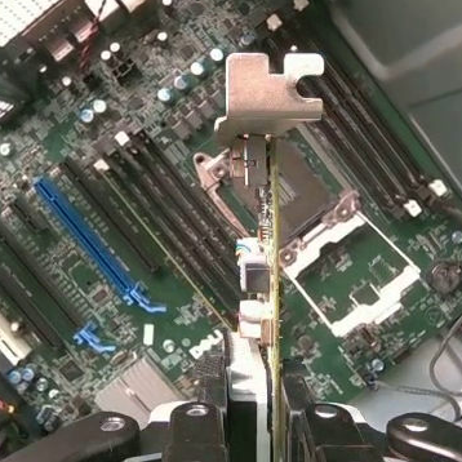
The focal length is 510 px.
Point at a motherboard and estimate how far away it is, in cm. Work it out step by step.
Location: (72, 252)
Opposite edges: (3, 375), (371, 79)
Size in the image = sqrt((371 - 3)**2 + (375 - 79)**2) = 472 px
Actual size ~ 30.7 cm
Depth = focal length * actual size / size in the image = 510 * 30.7 / 472 = 33.2 cm
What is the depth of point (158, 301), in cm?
33.2
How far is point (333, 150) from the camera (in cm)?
32.8
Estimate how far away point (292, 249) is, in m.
0.327
